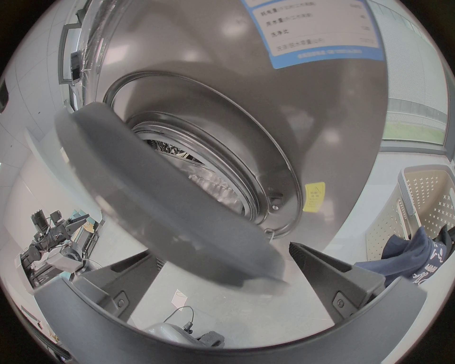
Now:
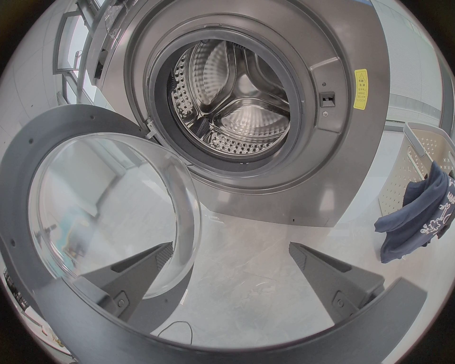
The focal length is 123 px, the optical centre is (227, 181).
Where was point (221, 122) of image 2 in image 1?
hidden
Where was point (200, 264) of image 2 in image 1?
[191, 282]
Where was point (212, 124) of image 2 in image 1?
hidden
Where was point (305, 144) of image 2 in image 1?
[262, 220]
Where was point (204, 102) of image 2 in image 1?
hidden
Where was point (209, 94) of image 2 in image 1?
hidden
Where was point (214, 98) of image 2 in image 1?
hidden
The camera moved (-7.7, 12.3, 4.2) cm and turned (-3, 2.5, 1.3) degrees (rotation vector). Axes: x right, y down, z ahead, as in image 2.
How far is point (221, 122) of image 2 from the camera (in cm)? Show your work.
Match in image 1: hidden, so can't triangulate
Depth ~ 53.5 cm
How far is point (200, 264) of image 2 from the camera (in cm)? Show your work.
Match in image 1: (191, 282)
Lens distortion: too large to triangulate
Depth ~ 51.2 cm
